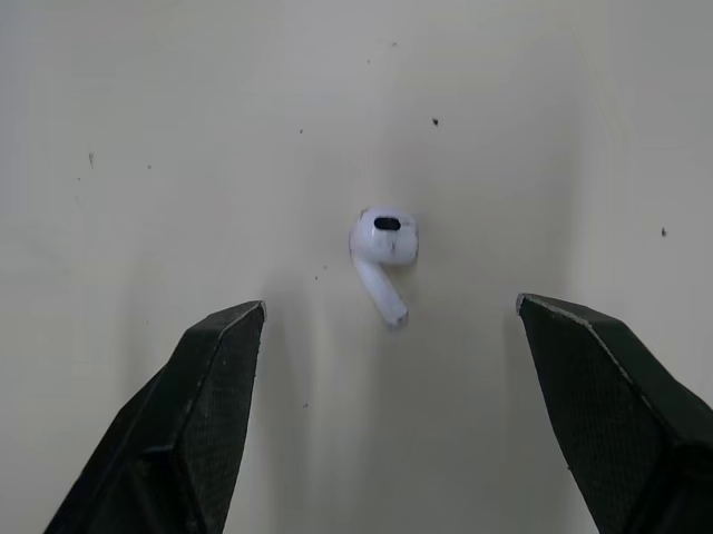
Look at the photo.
Now determine: the point at (621, 439) or the point at (359, 149), which is farther from the camera?

the point at (359, 149)

Based on this photo, what's the distance between the point at (352, 346) and the point at (294, 334) in cm?

1.6 centimeters

In this picture, how far from the camera is the point at (482, 131) in cm?

11.0 centimeters

Straight-line distance, the point at (57, 276) to the point at (359, 149) in cm?

8.7 centimeters

